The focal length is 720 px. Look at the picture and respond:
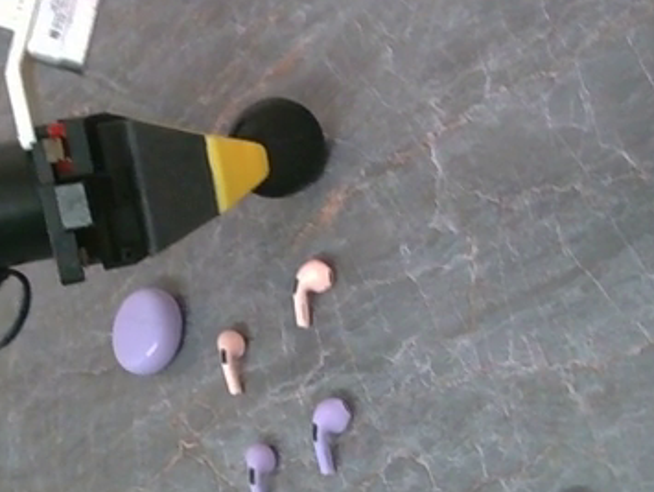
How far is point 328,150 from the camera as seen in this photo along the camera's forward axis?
14.47 inches

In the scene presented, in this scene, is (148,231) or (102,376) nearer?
(148,231)

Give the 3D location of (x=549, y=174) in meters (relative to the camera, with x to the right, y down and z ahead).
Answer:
(0.088, -0.028, 0.285)

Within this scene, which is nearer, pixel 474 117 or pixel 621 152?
pixel 621 152

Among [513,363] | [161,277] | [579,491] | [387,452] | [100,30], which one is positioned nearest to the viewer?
[579,491]

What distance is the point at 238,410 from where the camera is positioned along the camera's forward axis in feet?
1.200

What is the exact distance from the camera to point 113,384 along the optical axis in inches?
17.35

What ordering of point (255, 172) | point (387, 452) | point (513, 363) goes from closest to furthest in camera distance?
point (513, 363) < point (387, 452) < point (255, 172)

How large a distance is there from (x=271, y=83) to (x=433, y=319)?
0.588ft

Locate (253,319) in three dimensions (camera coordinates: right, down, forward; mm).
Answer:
(-38, 38, 374)

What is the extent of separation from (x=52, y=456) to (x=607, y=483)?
1.167 ft

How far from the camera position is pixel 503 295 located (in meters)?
0.286

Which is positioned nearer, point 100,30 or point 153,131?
point 153,131

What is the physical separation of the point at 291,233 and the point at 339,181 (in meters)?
0.037

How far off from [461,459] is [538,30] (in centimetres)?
18.0

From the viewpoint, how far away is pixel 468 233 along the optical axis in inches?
11.94

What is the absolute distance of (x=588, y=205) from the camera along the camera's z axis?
10.72 inches

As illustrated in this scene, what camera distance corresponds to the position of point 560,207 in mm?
279

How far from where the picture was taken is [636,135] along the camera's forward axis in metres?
0.267

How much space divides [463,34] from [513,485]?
0.197 metres

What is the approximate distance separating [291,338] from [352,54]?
149 millimetres

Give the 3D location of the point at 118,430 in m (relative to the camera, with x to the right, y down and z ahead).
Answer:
(-0.124, 0.109, 0.426)

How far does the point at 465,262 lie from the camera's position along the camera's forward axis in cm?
30.1
